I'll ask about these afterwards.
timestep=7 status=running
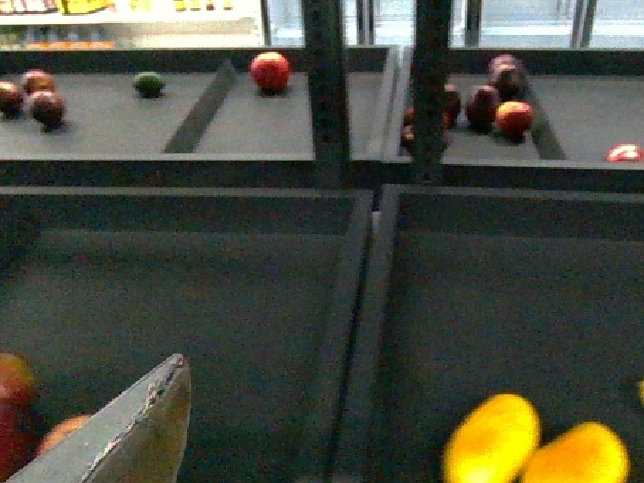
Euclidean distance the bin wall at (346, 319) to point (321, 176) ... 31.4 centimeters
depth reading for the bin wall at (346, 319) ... 60.8 centimeters
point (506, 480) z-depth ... 46.1 centimeters
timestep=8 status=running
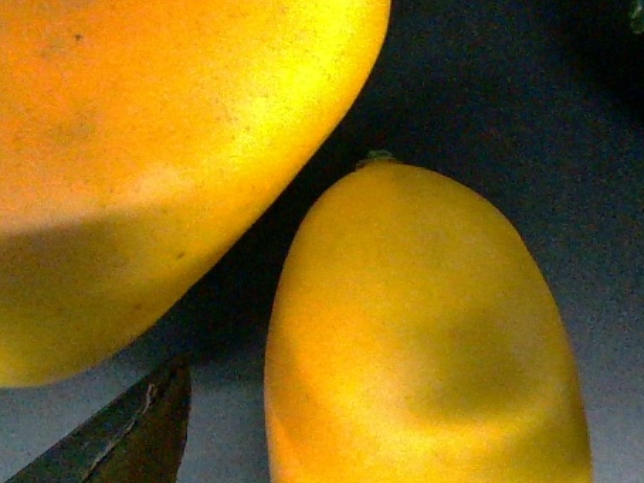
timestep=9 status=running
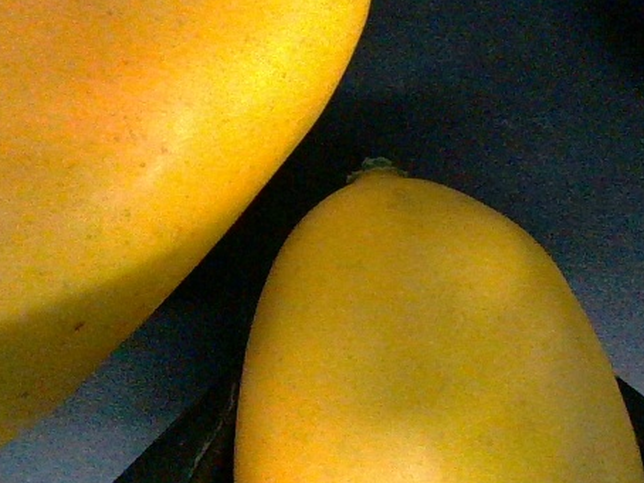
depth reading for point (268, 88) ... 6.9 centimeters
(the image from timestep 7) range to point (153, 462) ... 8.7 centimeters
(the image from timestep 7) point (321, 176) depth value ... 86.2 centimeters
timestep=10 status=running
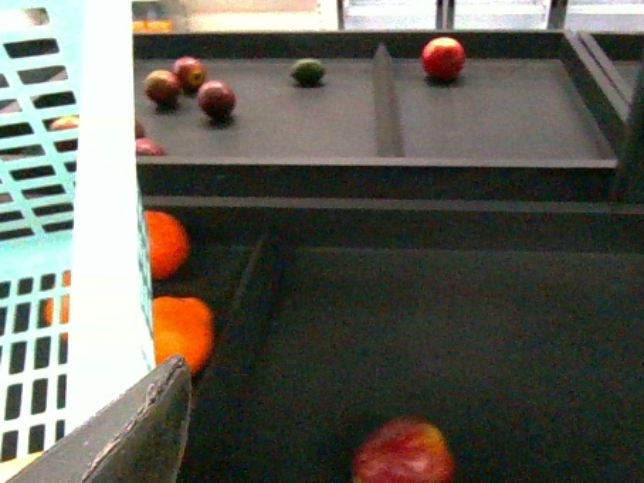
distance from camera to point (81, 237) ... 19.0 centimeters
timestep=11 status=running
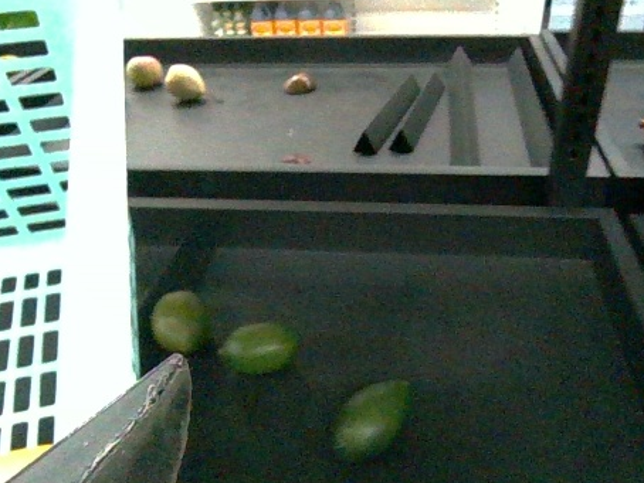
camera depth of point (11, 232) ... 39.9 centimeters
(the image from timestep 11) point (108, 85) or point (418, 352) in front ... Point (108, 85)
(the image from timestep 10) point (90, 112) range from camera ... 22.5 centimeters
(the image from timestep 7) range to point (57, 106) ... 122.7 centimeters
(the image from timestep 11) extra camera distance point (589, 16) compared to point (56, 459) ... 55.0 centimeters
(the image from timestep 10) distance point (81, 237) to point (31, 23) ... 16.7 centimeters
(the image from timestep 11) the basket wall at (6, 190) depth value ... 36.1 centimeters
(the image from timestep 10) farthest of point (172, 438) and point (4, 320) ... Point (4, 320)
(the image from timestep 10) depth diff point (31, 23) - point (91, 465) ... 22.5 centimeters
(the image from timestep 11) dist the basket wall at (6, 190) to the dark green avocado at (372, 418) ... 36.3 centimeters
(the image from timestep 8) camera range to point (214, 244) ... 9.1 centimeters
